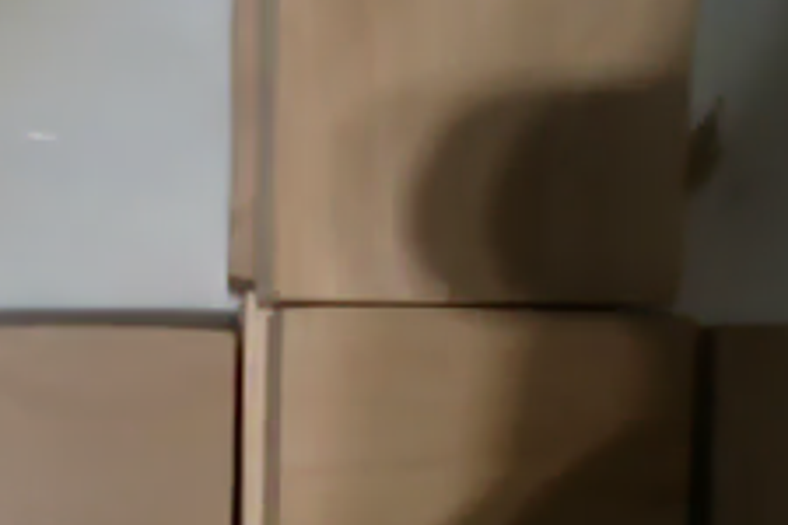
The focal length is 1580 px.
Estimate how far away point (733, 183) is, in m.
0.29
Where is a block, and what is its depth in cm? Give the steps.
Pixel: (485, 36)
Edges: (272, 85), (689, 89)
Size in pixels = sqrt((689 - 272)^2 + (89 - 85)^2) = 417 px
Physical size ≈ 4.9 cm
Depth = focal length * physical size / size in pixels = 1580 * 4.9 / 417 = 18.6 cm
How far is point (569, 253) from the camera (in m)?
0.19
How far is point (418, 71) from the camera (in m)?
0.19
